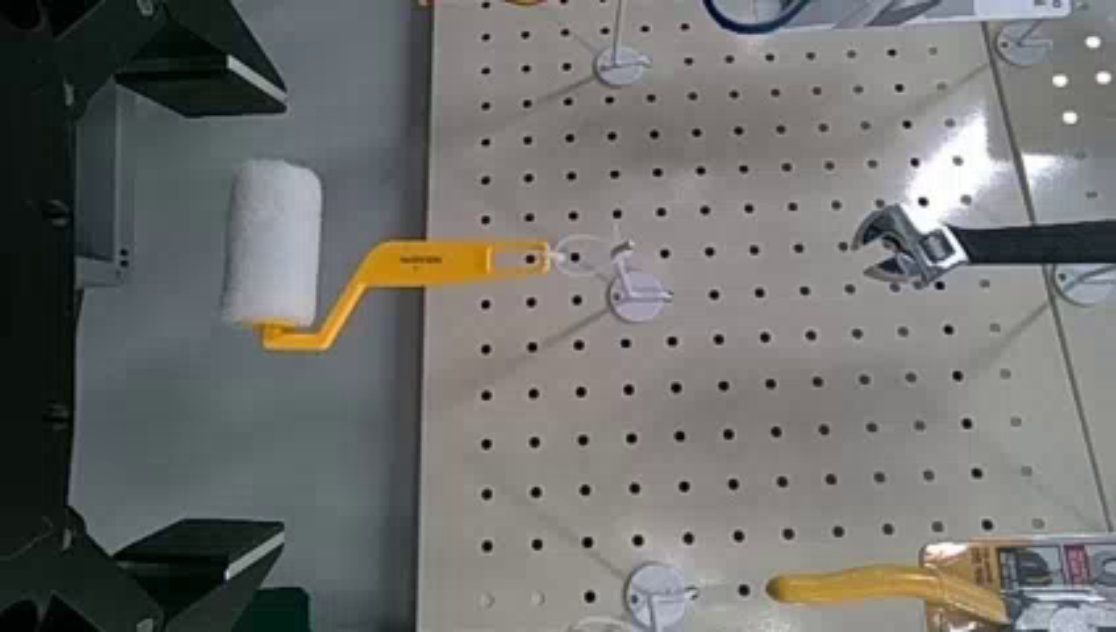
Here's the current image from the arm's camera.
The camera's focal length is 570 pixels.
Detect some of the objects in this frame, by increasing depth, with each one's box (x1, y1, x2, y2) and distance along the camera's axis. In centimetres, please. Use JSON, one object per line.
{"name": "yellow handled tool", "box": [766, 566, 1011, 624], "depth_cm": 23.7}
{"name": "white pegboard hook", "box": [624, 564, 700, 632], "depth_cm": 31.5}
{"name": "white pegboard hook", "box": [608, 224, 674, 324], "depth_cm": 35.8}
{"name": "white pegboard hook", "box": [995, 21, 1053, 68], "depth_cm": 39.8}
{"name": "white pegboard hook", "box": [595, 0, 653, 87], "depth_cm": 40.1}

